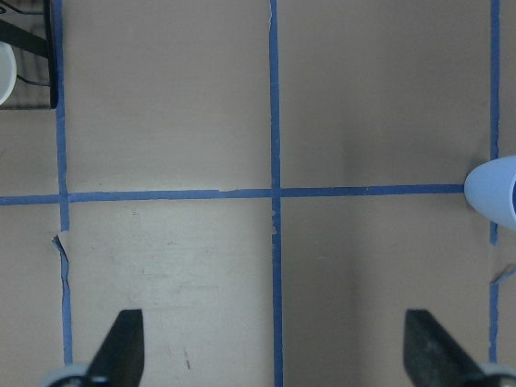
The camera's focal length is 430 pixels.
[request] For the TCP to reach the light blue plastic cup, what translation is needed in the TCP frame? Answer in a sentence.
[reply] The move that takes the tool tip to the light blue plastic cup, in its own frame, is 22.4 centimetres to the right, 1.4 centimetres up and 23.5 centimetres forward.
